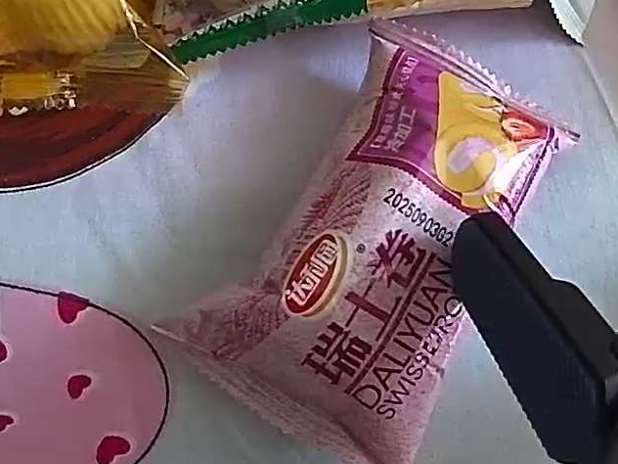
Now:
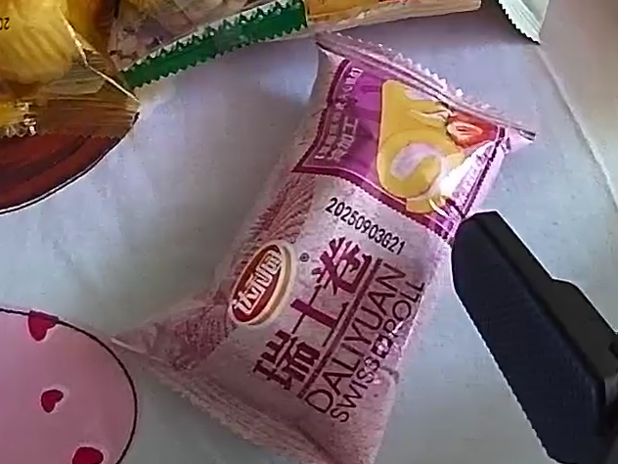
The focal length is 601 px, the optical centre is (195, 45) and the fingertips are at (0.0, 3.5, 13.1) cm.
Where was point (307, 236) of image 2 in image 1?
[364, 226]
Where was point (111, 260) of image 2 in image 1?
[149, 242]
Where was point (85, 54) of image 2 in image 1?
[135, 26]
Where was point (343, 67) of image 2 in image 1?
[399, 55]
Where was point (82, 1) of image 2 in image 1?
out of view
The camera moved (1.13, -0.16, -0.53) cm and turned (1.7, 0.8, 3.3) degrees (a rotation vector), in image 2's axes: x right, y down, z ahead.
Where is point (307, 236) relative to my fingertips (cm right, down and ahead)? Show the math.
In image 1: (364, 226)
Lens distortion: too large to triangulate
Estimated depth ≈ 11.7 cm
Right of the camera ≈ 2.3 cm
Down from the camera ≈ 3.9 cm
From the fingertips = (right, down, depth) - fingertips = (2.3, 3.9, 11.7) - (0.0, 3.5, 13.1) = (2.3, 0.4, -1.4) cm
Between the fingers? maybe
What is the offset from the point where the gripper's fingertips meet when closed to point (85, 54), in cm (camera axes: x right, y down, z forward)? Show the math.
In image 1: (135, 26)
Lens distortion: small
With the camera's turn undone = (135, 26) rotated by (-1.7, -0.8, -3.3) degrees = (126, 48)
Disparity in x = 126 - 85 = 41 px
Pixels from centre = 126 - 195 = -69 px
Depth = (focal length * move right - pixels from centre * move ahead) / disparity = (601 * 1.13 - (-69) * (-0.53)) / 41 = (679.13 - 36.57) / 41 = 642.56 / 41 = 15.7 cm
Right of the camera = (x - centre x) * depth / focal length = (85 - 195) * 15.7 / 601 = -2.9 cm
Down from the camera = (y - centre y) * depth / focal length = (54 - 45) * 15.7 / 601 = 0.2 cm
From the fingertips = (right, down, depth) - fingertips = (-2.9, 0.2, 15.7) - (0.0, 3.5, 13.1) = (-2.9, -3.3, 2.6) cm
Between the fingers? no
